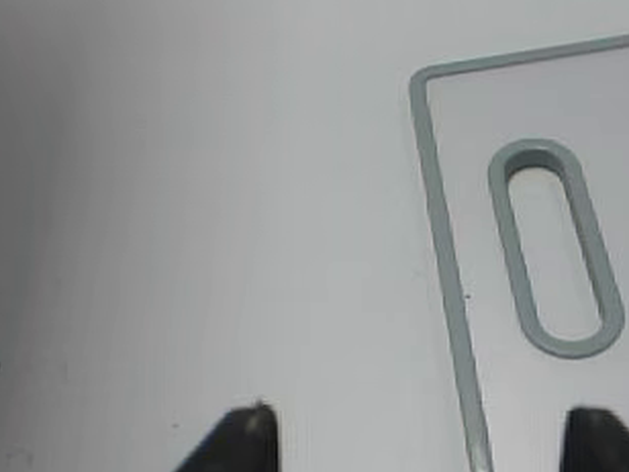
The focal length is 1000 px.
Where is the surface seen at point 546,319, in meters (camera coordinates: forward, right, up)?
(0.384, 0.090, -0.033)

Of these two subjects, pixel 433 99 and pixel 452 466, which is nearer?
pixel 452 466

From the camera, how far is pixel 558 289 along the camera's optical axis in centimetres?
39.2

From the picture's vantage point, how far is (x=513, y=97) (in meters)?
0.459

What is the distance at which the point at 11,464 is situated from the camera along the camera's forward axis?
384 millimetres

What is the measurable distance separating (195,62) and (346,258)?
15.0 cm

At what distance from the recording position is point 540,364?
0.372 metres

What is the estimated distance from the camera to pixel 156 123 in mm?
486

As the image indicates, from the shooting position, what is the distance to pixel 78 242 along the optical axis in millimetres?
447

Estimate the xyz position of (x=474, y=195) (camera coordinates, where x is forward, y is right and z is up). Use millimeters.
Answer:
(427, 69, 18)

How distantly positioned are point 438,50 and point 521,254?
0.439 feet

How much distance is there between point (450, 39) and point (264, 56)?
0.307ft

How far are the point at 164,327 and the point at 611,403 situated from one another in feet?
0.585

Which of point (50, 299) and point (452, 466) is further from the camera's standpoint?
point (50, 299)

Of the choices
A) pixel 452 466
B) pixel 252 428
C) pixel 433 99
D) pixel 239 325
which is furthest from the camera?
pixel 433 99

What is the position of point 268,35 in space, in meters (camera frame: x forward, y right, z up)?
(0.515, -0.023, 0.102)

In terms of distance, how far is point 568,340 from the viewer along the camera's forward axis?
0.376 meters

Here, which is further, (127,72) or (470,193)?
(127,72)

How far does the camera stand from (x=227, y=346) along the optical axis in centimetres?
40.3

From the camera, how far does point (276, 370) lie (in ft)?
1.286

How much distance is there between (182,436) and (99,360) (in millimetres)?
51

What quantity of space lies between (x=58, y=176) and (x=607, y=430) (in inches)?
15.61

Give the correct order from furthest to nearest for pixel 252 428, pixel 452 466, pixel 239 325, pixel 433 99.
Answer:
pixel 433 99
pixel 239 325
pixel 452 466
pixel 252 428
